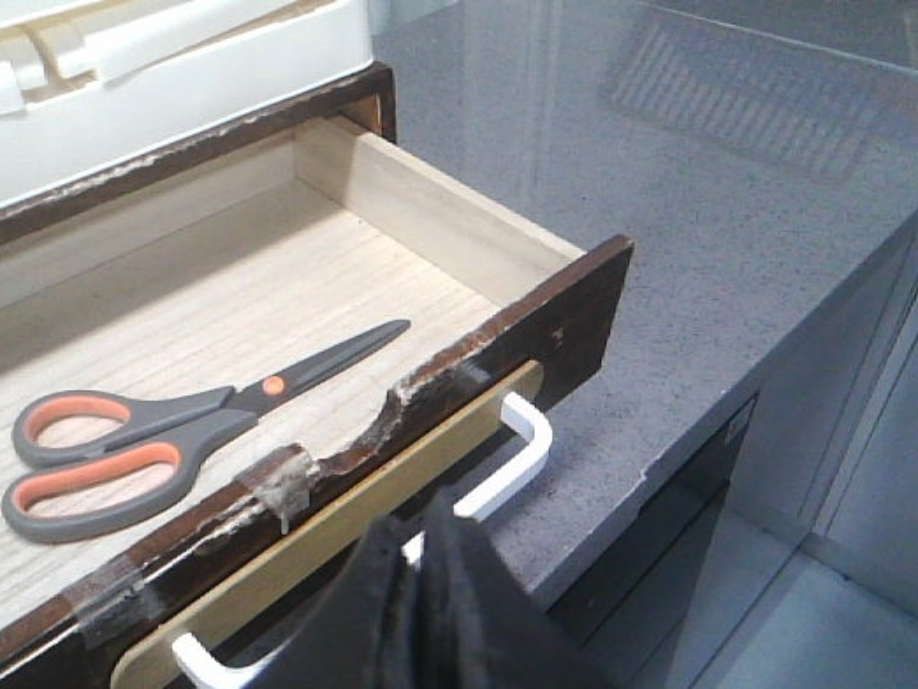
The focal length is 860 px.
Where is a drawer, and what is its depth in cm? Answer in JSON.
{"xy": [201, 264], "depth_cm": 46.1}
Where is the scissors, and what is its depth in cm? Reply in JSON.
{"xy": [173, 431], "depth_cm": 36.6}
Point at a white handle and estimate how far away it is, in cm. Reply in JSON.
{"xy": [220, 681], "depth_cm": 26.4}
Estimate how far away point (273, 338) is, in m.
0.423
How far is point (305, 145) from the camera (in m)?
0.492
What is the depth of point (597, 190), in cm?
74.4
